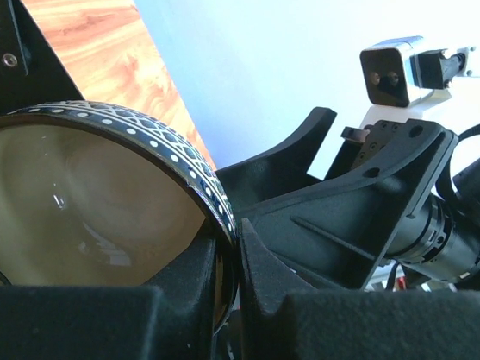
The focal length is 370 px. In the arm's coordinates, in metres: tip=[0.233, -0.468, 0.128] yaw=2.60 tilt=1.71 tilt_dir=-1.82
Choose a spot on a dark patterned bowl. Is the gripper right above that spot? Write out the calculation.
Dark patterned bowl: pixel (11, 160)
Spot straight below the gripper: (140, 256)
Error right in the picture ≈ -0.060 m
Error up in the picture ≈ -0.001 m
Picture right, in the arm's axes = (cos(yaw), sin(yaw)) = (cos(2.60), sin(2.60)) = (-0.857, 0.516)
Picture up, in the arm's axes = (-sin(yaw), cos(yaw)) = (-0.516, -0.857)
Move = error right * picture right + error up * picture up = -0.060 * (-0.857, 0.516) + (-0.001) * (-0.516, -0.857) = (0.052, -0.030) m
Target = tip + move = (0.233, -0.468) + (0.052, -0.030) = (0.285, -0.498) m
Distance to move = sqrt(0.052^2 + (-0.030)^2) = 0.060 m
Lined up (within 0.02 m)? 0.060 >= 0.02, so no
